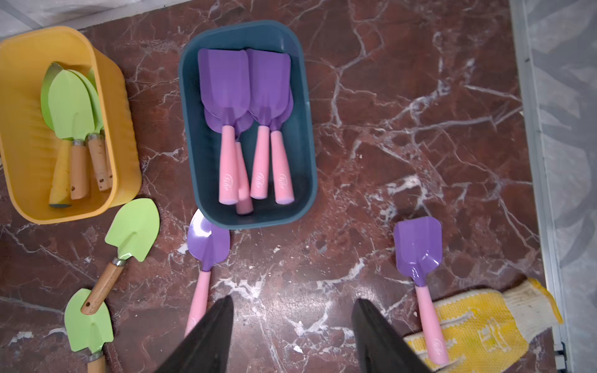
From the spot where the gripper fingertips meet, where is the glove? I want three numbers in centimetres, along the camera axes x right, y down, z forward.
(30.3, 14.3, 22.5)
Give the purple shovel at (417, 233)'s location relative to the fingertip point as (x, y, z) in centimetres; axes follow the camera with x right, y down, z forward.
(18.9, 1.5, 22.1)
